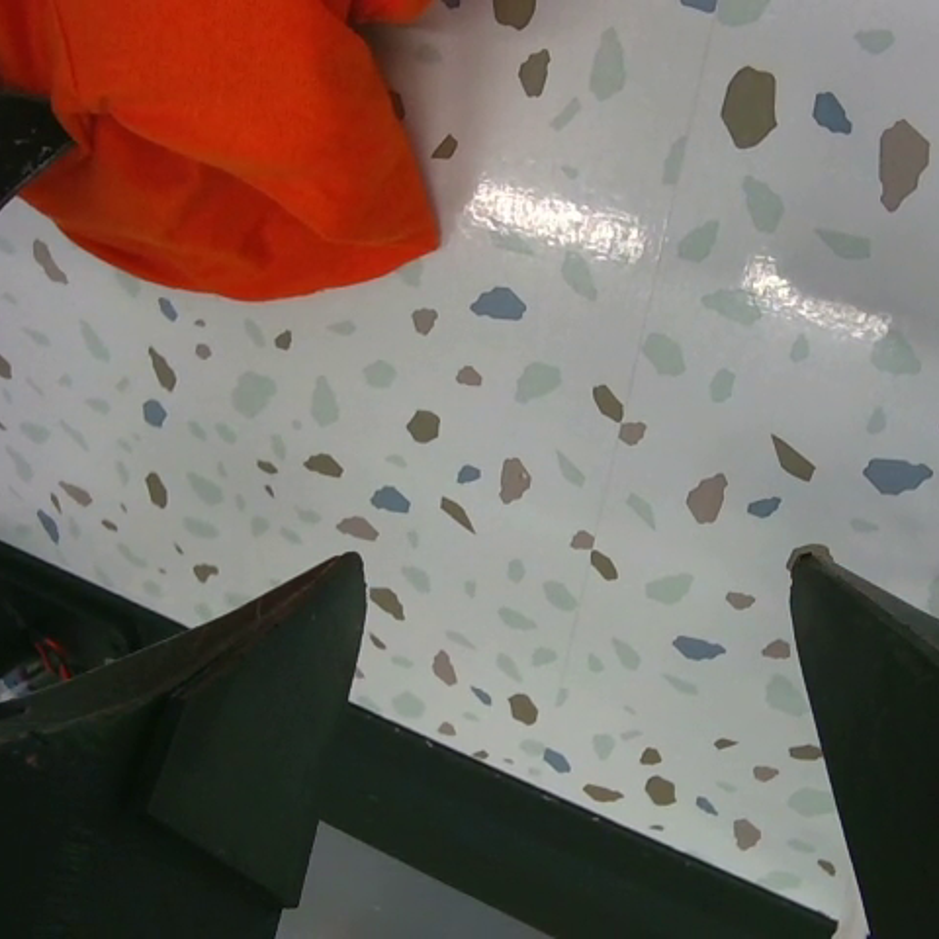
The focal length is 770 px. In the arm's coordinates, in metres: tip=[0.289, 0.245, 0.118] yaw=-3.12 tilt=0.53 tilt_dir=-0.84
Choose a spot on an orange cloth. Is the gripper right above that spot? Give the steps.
Orange cloth: pixel (239, 167)
Where the gripper would land: (705, 387)
Gap right in the image ≈ -0.112 m
Gap up in the image ≈ 0.065 m
Image right, in the arm's axes = (cos(yaw), sin(yaw)) = (cos(-3.12), sin(-3.12)) = (-1.000, -0.022)
Image up, in the arm's axes = (-sin(yaw), cos(yaw)) = (0.022, -1.000)
Move = gap right × image right + gap up × image up = -0.112 × (-1.000, -0.022) + 0.065 × (0.022, -1.000) = (0.113, -0.063) m
Target = tip + move = (0.289, 0.245) + (0.113, -0.063) = (0.402, 0.182) m
Distance to move = √(0.113² + (-0.063)²) = 0.129 m
Lined up (within 0.02 m)? 0.129 ≥ 0.02, so no
